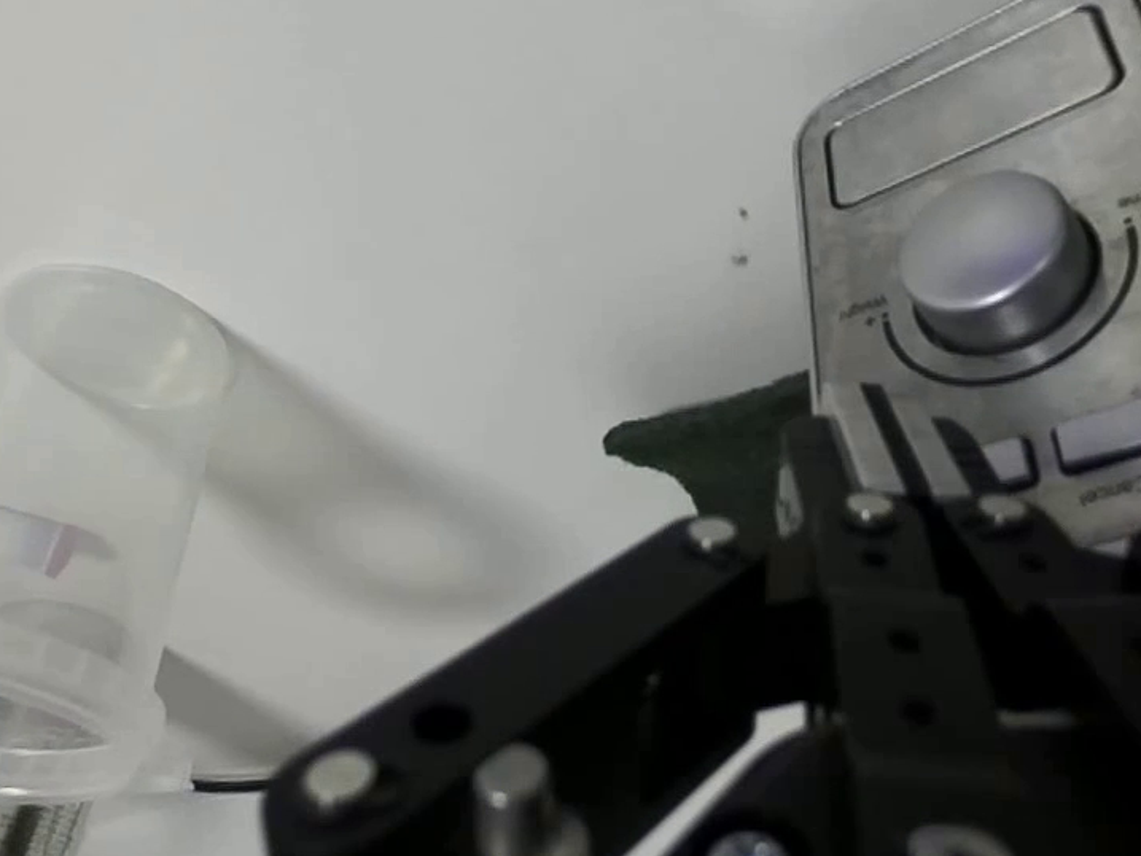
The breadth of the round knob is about 3.1 cm.
